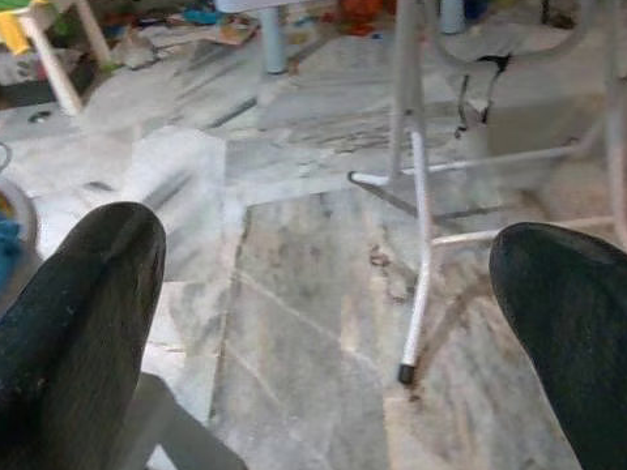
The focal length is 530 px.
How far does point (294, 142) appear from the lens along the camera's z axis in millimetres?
1431

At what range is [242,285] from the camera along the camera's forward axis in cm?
108.3

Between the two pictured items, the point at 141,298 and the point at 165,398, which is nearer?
the point at 141,298

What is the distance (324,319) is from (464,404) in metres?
0.28

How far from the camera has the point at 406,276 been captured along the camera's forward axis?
105.4 centimetres

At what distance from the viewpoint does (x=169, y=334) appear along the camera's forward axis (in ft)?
3.32

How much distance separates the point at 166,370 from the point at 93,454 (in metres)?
0.94

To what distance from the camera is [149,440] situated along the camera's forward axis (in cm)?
61.2

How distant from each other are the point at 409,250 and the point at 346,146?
15.81 inches

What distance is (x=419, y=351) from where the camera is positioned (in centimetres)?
93.5

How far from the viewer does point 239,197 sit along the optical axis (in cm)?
128.9

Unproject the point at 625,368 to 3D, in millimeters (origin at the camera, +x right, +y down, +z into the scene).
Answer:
(40, 17, 69)

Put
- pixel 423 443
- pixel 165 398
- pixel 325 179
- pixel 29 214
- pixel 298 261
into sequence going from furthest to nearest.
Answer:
pixel 325 179 → pixel 298 261 → pixel 423 443 → pixel 165 398 → pixel 29 214

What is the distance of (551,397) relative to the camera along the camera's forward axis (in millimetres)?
86

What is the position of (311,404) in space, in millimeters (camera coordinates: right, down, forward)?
(-3, 278, 889)

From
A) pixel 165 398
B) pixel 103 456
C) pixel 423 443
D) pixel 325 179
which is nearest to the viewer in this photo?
pixel 103 456

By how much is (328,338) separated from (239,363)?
0.16m

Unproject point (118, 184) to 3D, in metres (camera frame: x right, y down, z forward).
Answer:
(-0.516, -0.133, 1.391)

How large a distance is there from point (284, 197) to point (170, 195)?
0.967ft

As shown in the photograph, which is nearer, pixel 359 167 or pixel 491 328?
pixel 491 328

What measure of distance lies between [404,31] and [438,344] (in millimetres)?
527

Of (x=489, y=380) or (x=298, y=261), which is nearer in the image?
(x=489, y=380)

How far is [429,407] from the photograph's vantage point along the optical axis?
86.5cm
